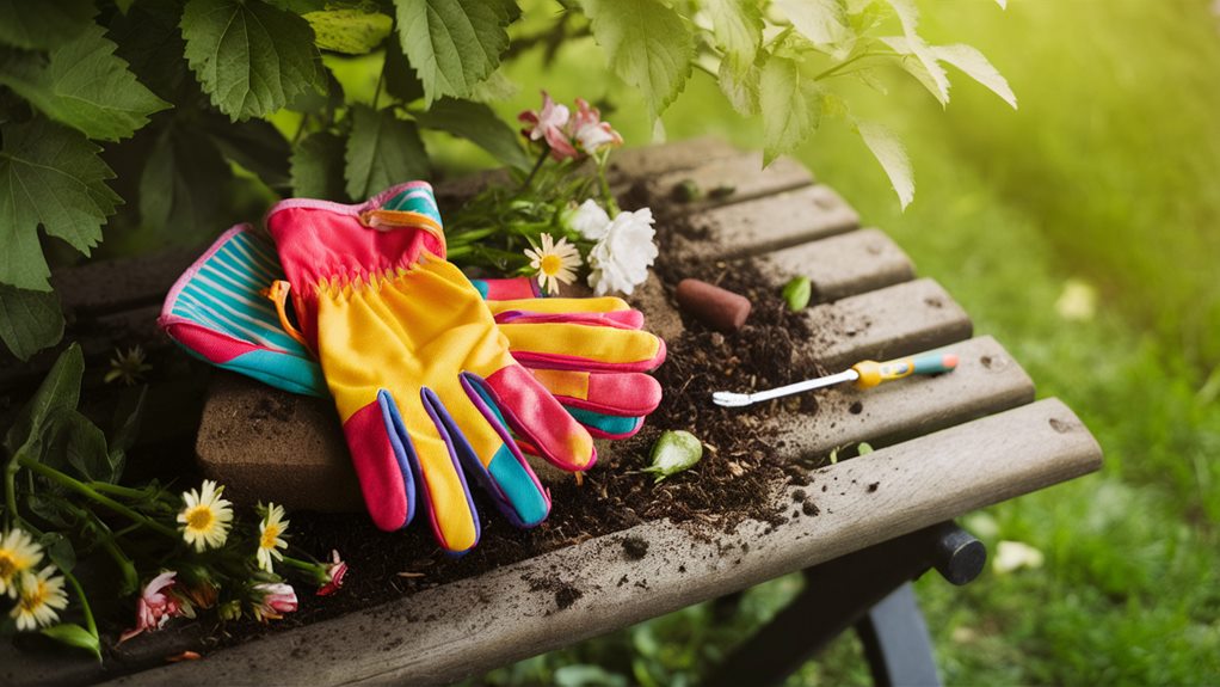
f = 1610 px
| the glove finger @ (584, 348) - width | 0.028 m |
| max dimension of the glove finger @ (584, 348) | 0.097 m |
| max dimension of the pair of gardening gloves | 0.291 m |
